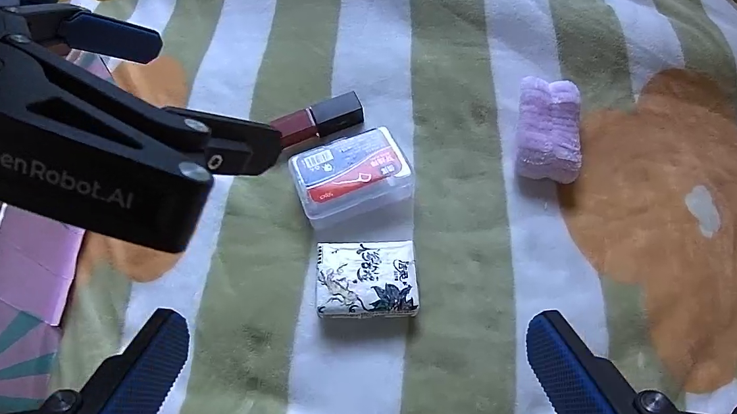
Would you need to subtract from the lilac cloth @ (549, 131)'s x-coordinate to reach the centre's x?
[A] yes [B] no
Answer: A
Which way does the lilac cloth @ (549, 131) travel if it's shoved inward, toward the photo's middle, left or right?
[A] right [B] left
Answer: B
